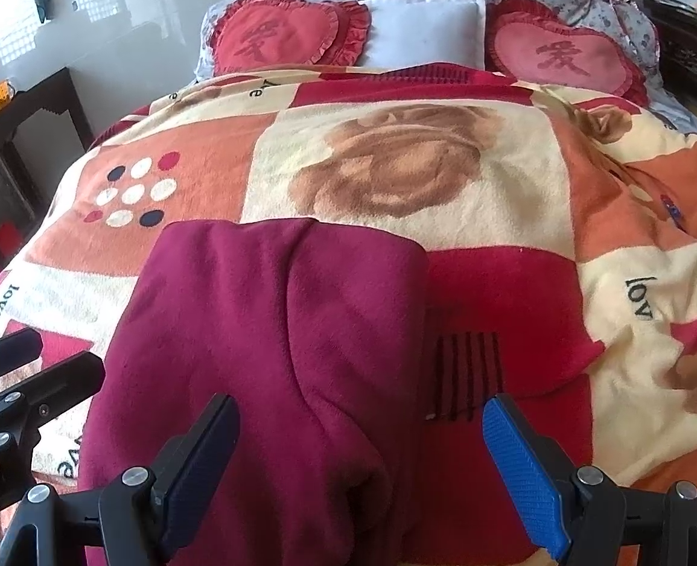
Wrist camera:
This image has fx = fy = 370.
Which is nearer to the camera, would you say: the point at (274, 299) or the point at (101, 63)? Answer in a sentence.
Between the point at (274, 299) and the point at (101, 63), the one more in the foreground is the point at (274, 299).
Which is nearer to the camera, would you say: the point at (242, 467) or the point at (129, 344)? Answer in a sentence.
Between the point at (242, 467) and the point at (129, 344), the one more in the foreground is the point at (242, 467).
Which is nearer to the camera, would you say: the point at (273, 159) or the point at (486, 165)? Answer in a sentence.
Between the point at (273, 159) and the point at (486, 165), the one more in the foreground is the point at (486, 165).
